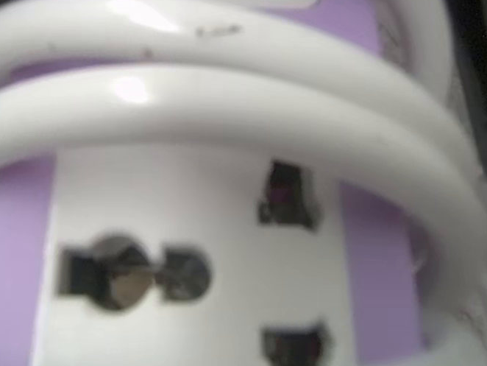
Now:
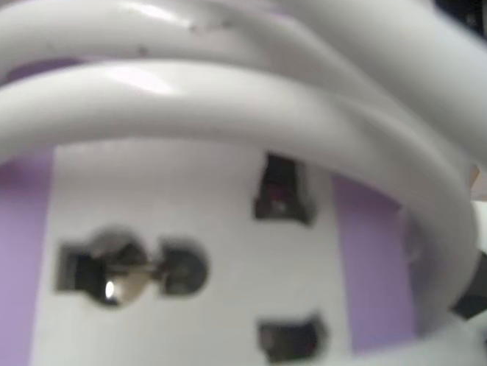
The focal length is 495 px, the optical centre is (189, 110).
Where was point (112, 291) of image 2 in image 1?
moved
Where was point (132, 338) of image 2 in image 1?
moved
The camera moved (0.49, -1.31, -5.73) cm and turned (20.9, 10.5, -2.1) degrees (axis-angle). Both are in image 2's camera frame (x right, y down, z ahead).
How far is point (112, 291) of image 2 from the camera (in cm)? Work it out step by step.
Same point in image 1: it moved, so can't triangulate
Depth by eye ≈ 5.5 cm
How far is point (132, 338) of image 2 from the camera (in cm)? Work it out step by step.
Same point in image 1: it moved, so can't triangulate
Depth by eye ≈ 5.2 cm
